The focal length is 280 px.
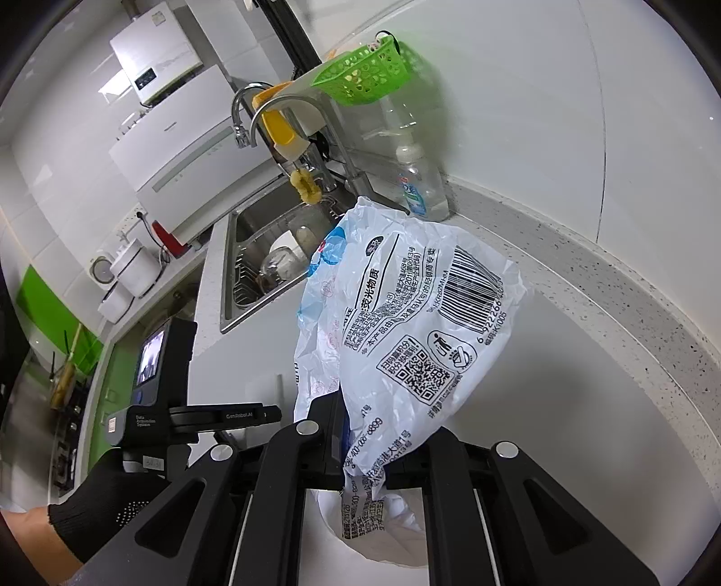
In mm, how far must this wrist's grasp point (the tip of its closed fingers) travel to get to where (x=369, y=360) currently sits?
51

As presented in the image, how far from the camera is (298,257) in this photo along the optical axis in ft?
1.730

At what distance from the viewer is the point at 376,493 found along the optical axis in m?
0.073

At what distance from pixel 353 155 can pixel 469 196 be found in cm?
45.7

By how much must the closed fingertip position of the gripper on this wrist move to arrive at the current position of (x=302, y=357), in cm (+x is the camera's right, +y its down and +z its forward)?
(-3.2, -1.1, 0.6)

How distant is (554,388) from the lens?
7.69 inches

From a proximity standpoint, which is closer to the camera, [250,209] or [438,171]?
[438,171]

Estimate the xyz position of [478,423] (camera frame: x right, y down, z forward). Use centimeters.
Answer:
(9.9, 10.0, 20.8)

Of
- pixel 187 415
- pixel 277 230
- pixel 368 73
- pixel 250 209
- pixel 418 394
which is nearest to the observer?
pixel 418 394

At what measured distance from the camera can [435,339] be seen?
0.254 ft

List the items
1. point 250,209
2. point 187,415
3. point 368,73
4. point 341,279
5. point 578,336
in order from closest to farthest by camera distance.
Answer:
point 341,279
point 187,415
point 578,336
point 368,73
point 250,209

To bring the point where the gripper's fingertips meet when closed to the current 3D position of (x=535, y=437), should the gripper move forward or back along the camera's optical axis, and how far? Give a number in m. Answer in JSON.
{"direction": "forward", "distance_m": 0.049}

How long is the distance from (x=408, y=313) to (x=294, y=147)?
0.483 meters

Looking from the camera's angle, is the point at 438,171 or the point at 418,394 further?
the point at 438,171

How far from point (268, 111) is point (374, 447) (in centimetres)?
51.7

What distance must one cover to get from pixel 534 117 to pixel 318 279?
241 millimetres

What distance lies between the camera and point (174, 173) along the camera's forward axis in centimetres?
78.5

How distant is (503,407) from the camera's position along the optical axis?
0.683 feet

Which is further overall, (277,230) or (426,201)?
(277,230)

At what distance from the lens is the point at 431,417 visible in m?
0.070

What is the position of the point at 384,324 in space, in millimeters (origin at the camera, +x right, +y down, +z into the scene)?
(6, 5, 86)

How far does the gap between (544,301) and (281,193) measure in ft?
3.304

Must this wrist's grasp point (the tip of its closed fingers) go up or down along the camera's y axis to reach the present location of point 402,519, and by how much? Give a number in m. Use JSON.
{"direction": "down", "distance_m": 0.038}

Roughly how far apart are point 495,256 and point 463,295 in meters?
0.020

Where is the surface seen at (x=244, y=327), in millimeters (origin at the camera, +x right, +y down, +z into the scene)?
(-197, 35, 430)

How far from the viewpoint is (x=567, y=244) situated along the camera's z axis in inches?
8.75

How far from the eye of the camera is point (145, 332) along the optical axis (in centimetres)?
136.9
